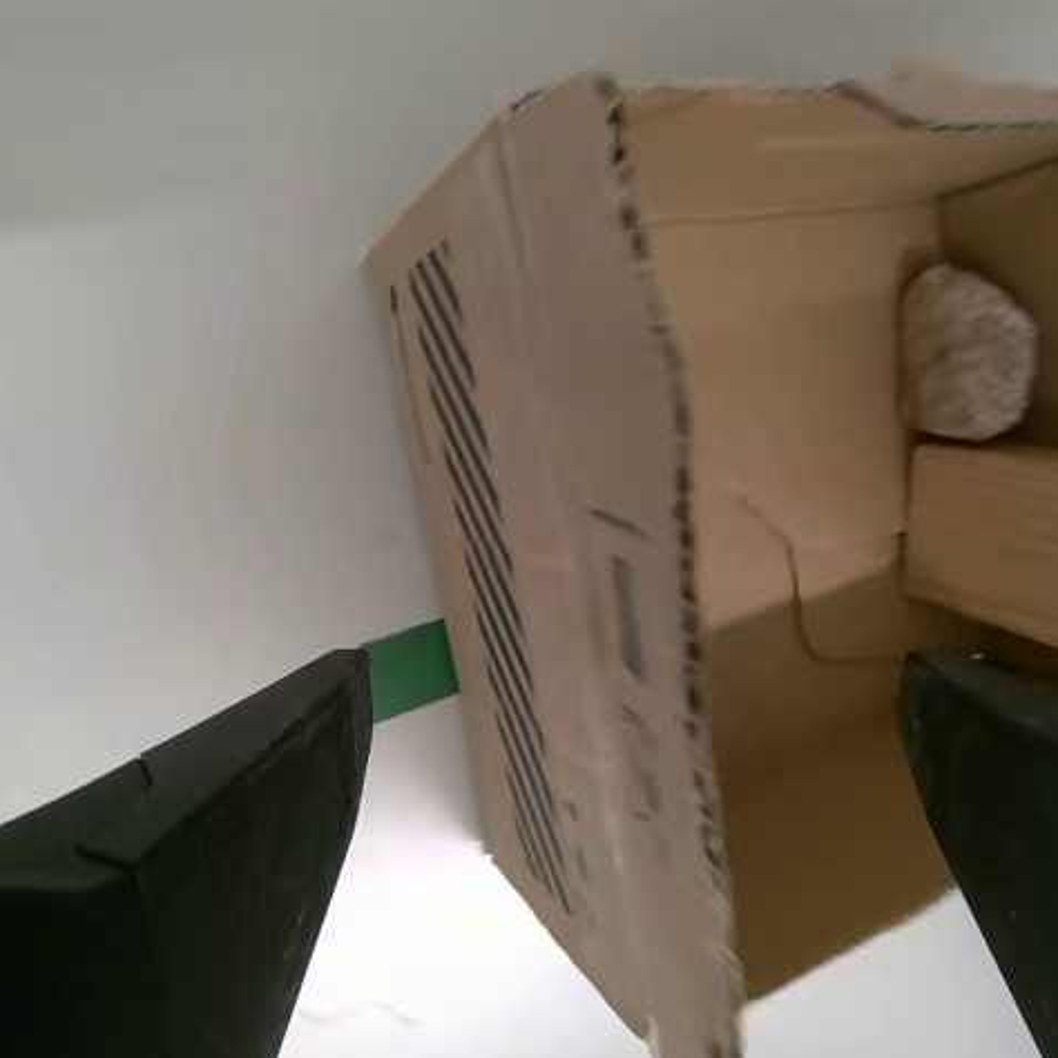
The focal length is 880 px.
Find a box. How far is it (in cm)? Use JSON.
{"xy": [639, 295], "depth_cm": 9.7}
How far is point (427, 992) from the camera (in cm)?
28.6
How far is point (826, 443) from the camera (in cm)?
32.8
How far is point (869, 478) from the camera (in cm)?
33.7
